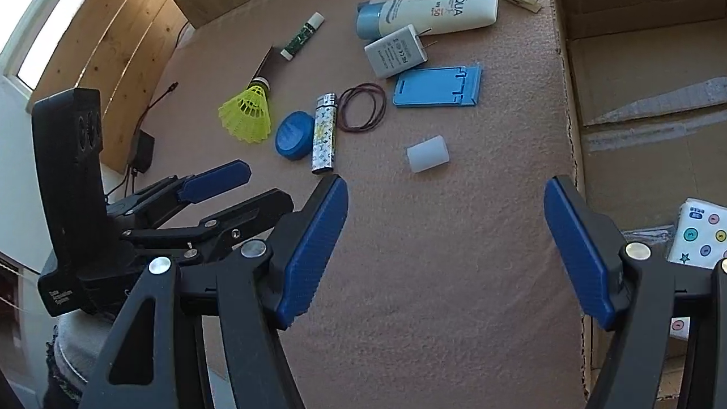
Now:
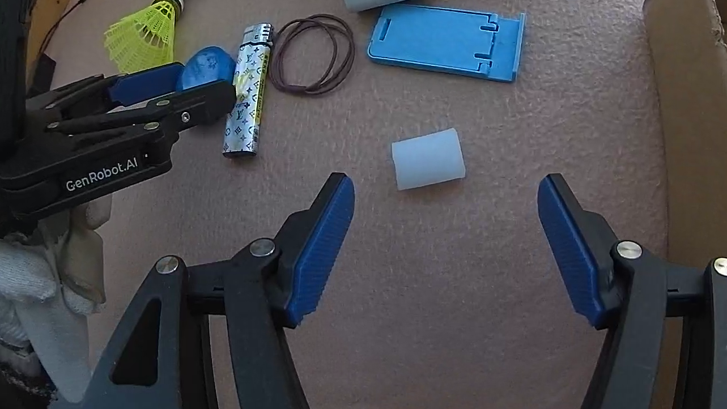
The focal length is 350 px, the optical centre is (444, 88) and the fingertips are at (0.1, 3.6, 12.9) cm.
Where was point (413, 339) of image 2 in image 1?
[425, 261]
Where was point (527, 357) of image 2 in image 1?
[493, 268]
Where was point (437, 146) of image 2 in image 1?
[431, 146]
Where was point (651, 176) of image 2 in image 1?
[566, 147]
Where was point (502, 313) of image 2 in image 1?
[475, 239]
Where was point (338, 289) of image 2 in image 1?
[382, 237]
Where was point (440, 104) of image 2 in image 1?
[435, 124]
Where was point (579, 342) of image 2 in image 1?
[527, 256]
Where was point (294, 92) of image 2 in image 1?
[353, 131]
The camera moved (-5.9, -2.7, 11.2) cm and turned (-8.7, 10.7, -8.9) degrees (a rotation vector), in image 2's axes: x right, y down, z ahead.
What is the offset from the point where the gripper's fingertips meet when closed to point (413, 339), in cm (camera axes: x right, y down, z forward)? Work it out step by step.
In image 1: (425, 261)
Lens distortion: too large to triangulate
Estimated depth ≈ 12.0 cm
Right of the camera ≈ -1.3 cm
Down from the camera ≈ 10.7 cm
From the fingertips = (right, down, depth) - fingertips = (-1.3, 10.7, 12.0) - (0.1, 3.6, 12.9) = (-1.4, 7.1, -0.9) cm
Would the fingertips close on that exact spot? no
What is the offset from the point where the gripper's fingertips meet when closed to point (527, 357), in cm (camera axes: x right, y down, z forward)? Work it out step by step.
In image 1: (493, 268)
Lens distortion: too large to triangulate
Estimated depth ≈ 11.1 cm
Right of the camera ≈ 3.5 cm
Down from the camera ≈ 11.3 cm
From the fingertips = (right, down, depth) - fingertips = (3.5, 11.3, 11.1) - (0.1, 3.6, 12.9) = (3.4, 7.7, -1.8) cm
Would the fingertips close on that exact spot? no
